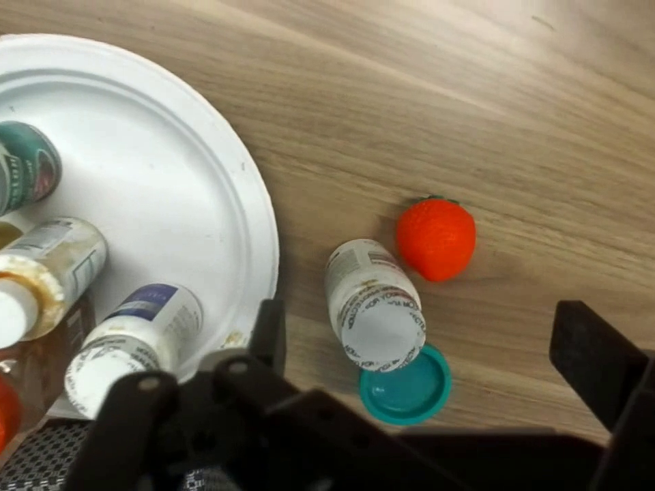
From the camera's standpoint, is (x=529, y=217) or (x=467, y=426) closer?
(x=529, y=217)

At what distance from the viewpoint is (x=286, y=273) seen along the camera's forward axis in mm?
308

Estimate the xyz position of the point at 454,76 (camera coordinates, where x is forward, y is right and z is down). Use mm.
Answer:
(281, 71, -95)

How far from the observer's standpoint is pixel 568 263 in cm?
31.8

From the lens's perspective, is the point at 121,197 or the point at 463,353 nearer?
the point at 121,197

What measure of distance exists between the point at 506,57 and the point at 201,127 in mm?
172

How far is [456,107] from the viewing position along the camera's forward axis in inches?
11.26

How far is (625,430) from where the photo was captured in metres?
0.087

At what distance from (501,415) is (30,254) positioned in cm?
30.5

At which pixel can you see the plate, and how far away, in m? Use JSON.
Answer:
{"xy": [160, 171], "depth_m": 0.283}

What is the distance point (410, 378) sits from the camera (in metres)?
0.276

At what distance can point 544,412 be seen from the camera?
0.349 metres

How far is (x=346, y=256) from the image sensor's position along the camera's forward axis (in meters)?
0.280

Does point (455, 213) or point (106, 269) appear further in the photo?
point (106, 269)

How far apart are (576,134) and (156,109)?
0.237m

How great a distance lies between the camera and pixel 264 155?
0.942ft

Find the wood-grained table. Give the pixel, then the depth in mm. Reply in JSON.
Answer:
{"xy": [570, 150], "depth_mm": 297}

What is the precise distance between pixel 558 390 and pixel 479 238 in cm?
12.8

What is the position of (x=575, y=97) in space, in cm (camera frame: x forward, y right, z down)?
(28.9, 14.2, -8.5)
